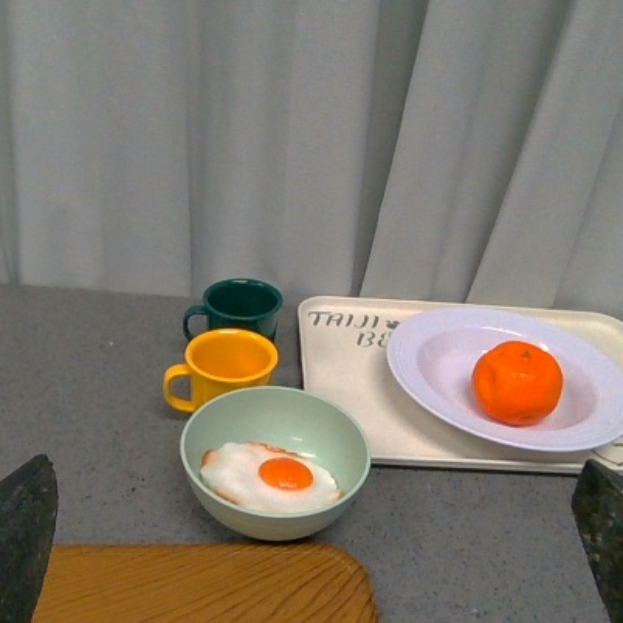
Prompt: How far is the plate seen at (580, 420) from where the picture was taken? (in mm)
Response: 561 millimeters

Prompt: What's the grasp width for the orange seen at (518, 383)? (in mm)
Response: 74 millimeters

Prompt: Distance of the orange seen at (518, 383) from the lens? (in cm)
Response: 52.4 centimeters

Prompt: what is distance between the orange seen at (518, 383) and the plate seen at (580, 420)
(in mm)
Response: 89 millimeters

